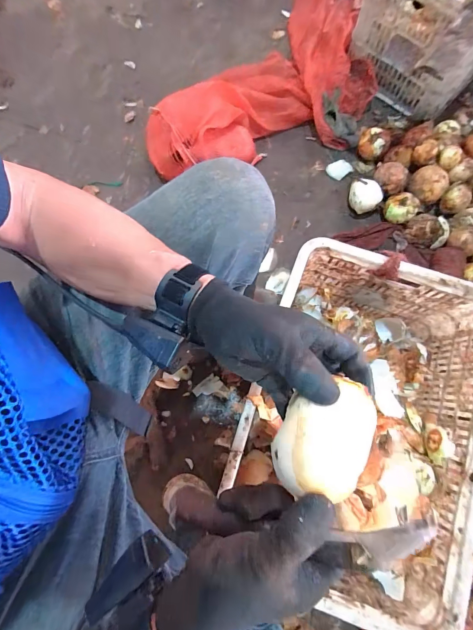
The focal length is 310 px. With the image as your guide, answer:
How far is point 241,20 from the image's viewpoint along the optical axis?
109.8 centimetres

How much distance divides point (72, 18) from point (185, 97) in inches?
32.02

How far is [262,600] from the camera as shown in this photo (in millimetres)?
214

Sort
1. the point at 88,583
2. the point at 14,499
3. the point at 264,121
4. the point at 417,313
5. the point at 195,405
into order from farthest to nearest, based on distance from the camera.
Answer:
the point at 264,121
the point at 195,405
the point at 417,313
the point at 88,583
the point at 14,499

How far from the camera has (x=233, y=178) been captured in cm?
33.1

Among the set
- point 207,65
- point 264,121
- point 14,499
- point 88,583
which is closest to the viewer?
point 14,499

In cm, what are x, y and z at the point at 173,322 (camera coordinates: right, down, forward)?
(-5.9, 0.6, 29.0)

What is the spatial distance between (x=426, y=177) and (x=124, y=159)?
0.863 meters

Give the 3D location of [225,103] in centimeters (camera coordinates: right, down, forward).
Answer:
(-2.9, -54.1, 79.2)

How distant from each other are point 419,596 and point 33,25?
202.3 cm

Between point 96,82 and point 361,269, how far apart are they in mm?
1105

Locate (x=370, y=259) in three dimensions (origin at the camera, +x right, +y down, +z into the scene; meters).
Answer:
(0.229, -0.095, 0.533)

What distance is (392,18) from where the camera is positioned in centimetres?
81.5

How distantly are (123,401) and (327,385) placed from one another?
273 millimetres

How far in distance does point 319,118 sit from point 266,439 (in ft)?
2.923

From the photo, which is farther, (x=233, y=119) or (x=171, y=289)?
(x=233, y=119)

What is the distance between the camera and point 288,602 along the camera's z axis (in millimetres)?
215

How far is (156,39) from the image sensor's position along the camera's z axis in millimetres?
1072

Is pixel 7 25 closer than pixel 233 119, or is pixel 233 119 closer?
pixel 233 119

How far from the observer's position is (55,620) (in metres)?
0.288

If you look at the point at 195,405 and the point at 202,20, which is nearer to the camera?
the point at 195,405

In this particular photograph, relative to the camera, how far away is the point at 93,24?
1.109 m

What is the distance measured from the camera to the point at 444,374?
61.1 centimetres
